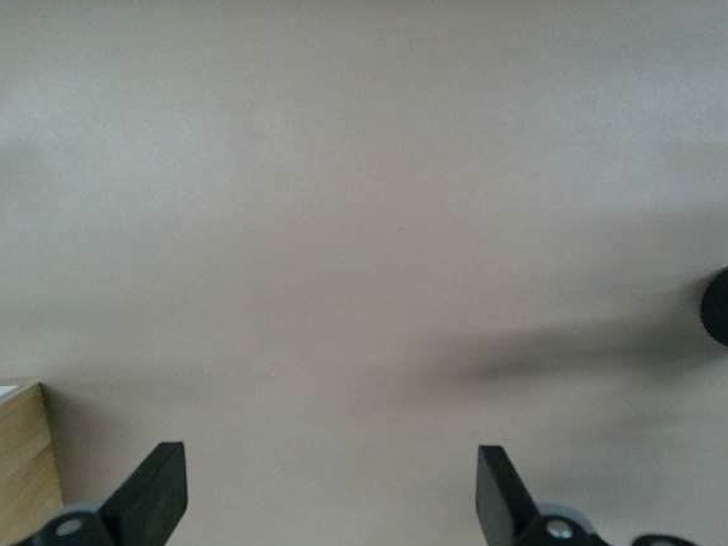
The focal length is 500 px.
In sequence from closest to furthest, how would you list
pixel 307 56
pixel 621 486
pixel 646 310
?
pixel 307 56, pixel 646 310, pixel 621 486

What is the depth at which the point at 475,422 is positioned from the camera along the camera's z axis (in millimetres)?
579

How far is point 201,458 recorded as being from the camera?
1.944 ft

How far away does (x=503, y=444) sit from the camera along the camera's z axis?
1.912ft

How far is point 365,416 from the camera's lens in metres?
0.58

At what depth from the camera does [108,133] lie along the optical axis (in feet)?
1.74

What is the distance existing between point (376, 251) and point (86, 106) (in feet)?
1.14

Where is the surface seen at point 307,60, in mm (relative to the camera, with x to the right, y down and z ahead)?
(-59, -221, 515)

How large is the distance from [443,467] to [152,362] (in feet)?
1.19

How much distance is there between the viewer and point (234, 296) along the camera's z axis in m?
0.56

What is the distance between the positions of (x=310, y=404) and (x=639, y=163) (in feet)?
1.49

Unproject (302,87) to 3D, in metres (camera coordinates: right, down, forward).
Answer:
(-0.064, -0.195, 0.520)

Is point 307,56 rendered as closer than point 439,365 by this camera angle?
Yes

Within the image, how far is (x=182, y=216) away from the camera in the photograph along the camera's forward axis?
1.786 ft

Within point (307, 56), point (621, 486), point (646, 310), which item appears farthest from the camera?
point (621, 486)

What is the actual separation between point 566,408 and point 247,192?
44.0 centimetres

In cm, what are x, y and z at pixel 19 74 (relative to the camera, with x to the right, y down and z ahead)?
(-36.3, -20.9, 52.2)

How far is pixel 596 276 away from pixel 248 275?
38.8cm

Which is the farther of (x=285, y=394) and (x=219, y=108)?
(x=285, y=394)

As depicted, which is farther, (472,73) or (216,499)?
(216,499)

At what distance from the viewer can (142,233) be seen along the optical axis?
548 mm

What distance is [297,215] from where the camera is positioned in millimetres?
542

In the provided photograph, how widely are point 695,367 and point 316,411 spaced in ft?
1.45
